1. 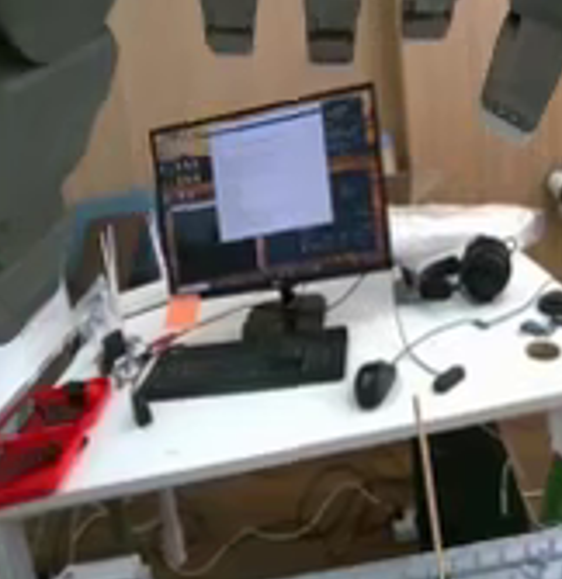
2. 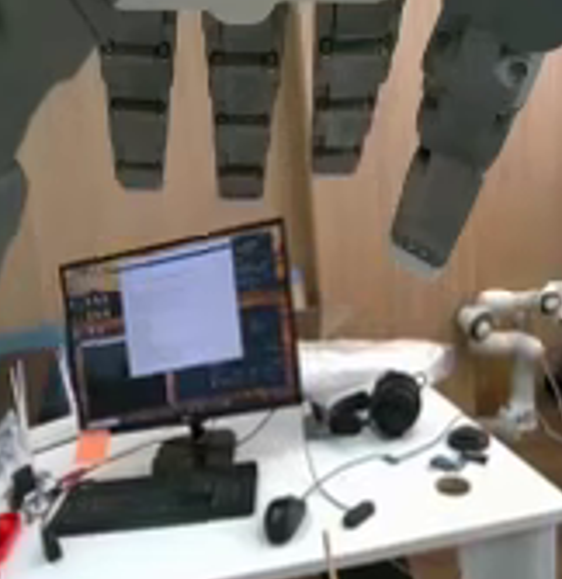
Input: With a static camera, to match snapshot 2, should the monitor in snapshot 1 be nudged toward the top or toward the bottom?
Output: toward the bottom
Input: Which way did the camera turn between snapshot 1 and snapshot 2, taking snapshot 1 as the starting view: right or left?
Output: right
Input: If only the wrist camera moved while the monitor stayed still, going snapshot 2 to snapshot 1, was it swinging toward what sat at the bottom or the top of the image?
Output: the bottom
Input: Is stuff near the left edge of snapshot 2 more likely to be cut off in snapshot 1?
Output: no
